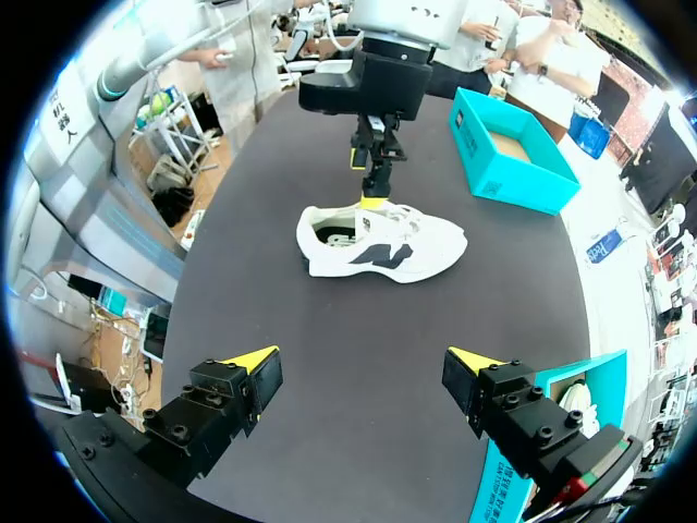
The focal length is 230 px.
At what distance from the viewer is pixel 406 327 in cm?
36.4

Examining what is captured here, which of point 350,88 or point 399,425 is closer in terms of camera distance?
point 350,88

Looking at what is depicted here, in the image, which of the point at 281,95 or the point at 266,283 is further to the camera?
the point at 281,95

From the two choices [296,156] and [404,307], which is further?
[296,156]

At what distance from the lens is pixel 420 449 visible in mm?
278

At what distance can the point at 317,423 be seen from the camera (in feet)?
0.972

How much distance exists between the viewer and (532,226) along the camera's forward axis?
462 millimetres

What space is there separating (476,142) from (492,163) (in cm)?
10.1

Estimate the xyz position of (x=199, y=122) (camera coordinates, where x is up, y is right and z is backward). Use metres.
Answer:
(1.629, -1.837, -1.679)

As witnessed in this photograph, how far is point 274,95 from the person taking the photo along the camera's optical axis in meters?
0.861

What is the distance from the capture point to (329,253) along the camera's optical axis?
33.1 cm

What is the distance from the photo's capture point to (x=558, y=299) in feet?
1.262

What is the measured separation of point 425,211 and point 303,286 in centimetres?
28.7

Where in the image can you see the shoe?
(375, 243)

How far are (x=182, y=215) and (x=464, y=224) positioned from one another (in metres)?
1.939

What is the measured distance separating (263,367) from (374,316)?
29.1 centimetres

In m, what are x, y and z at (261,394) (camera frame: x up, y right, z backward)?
(-0.057, -0.046, -0.084)

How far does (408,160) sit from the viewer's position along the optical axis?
0.527 metres
